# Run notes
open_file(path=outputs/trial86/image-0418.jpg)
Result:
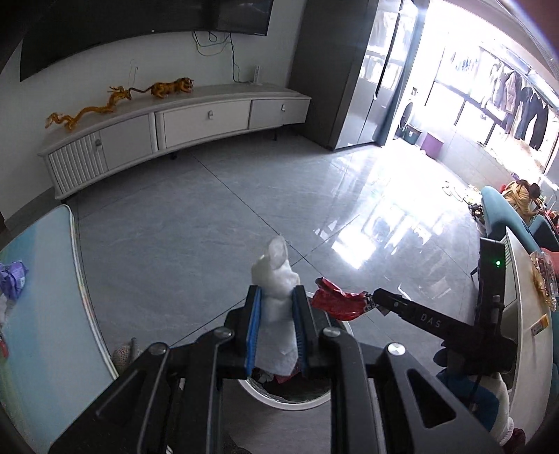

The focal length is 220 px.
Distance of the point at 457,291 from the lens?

86.9 cm or so.

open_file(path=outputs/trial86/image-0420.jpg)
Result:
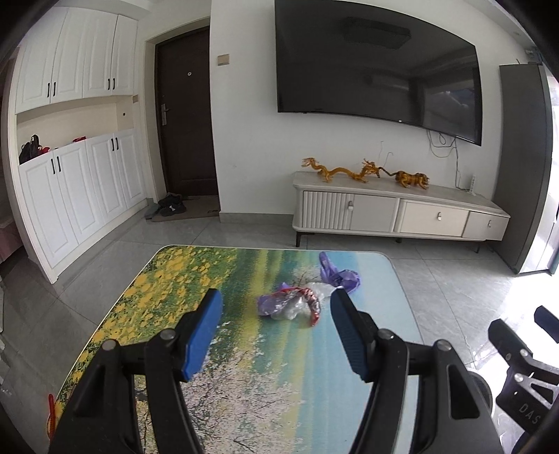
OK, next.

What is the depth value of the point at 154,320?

It's roughly 31.4 cm from the lens.

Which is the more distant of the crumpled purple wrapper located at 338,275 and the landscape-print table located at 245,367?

Looks like the crumpled purple wrapper.

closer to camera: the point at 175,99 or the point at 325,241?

Closer: the point at 325,241

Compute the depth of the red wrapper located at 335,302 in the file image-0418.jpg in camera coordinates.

The red wrapper located at 335,302 in the file image-0418.jpg sits about 22.1 cm away.

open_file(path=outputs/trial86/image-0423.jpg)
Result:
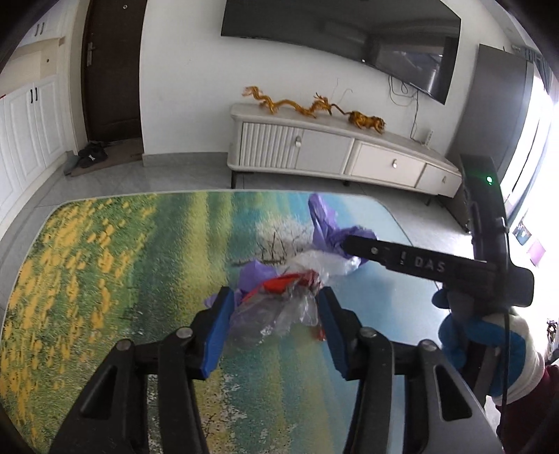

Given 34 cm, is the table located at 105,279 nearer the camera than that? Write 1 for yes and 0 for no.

1

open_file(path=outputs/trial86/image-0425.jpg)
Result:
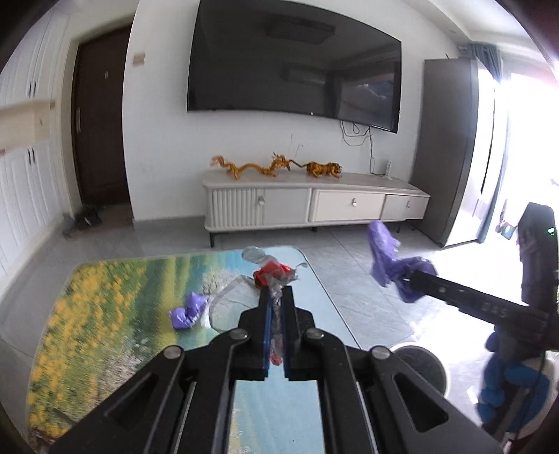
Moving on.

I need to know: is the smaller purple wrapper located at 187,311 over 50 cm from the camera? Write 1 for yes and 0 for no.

0

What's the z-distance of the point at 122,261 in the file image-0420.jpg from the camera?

124.5 cm, roughly.

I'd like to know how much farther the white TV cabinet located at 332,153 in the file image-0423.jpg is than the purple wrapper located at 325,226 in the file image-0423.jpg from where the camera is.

Just about 82.5 cm.

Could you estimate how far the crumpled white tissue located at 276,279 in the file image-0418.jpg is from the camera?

Roughly 11.9 cm from the viewpoint.

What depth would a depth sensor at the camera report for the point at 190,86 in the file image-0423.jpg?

The depth is 90.0 cm.

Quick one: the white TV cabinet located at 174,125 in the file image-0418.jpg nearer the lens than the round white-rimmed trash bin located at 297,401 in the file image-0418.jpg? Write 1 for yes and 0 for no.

0

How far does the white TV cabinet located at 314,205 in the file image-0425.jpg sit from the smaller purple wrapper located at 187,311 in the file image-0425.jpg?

roughly 113.2 cm

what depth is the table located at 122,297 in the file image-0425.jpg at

31.8 cm or so.

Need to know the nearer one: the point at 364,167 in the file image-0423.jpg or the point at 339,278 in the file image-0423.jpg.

Closer: the point at 339,278 in the file image-0423.jpg

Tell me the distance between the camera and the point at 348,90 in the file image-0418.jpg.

Close to 121.5 cm.

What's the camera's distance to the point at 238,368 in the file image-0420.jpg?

25.0 cm, roughly.

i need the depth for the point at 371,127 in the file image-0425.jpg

Roughly 141.4 cm.

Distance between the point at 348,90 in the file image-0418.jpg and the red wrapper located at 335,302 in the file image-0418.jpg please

The distance is about 155.2 cm.

